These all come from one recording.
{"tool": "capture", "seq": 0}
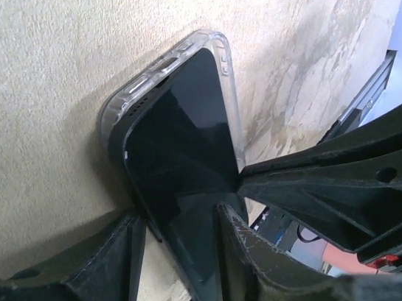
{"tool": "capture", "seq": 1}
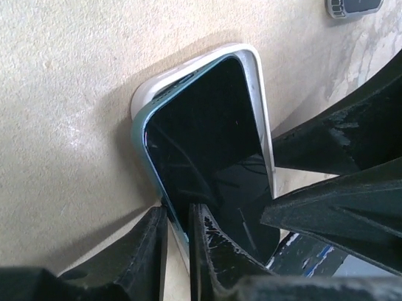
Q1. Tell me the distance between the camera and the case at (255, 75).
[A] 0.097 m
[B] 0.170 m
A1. [B] 0.170 m

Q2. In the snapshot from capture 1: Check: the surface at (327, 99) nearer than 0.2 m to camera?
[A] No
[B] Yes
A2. [A] No

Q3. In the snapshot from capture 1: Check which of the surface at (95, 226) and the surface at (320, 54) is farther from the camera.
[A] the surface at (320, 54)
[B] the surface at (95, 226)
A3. [A] the surface at (320, 54)

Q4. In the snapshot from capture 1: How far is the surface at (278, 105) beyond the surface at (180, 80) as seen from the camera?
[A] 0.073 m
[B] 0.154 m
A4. [A] 0.073 m

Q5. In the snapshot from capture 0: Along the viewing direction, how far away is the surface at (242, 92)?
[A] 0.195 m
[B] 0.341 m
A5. [A] 0.195 m

